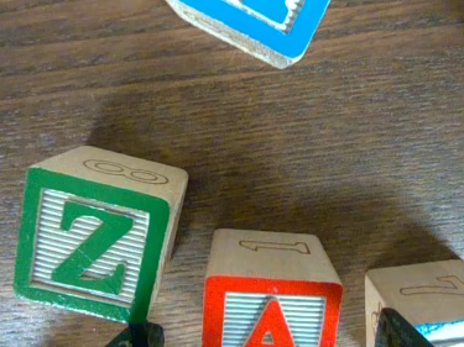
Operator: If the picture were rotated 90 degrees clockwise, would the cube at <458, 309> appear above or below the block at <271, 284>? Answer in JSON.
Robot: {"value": "below"}
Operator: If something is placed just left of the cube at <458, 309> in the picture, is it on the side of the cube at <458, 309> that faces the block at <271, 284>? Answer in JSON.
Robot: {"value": "yes"}
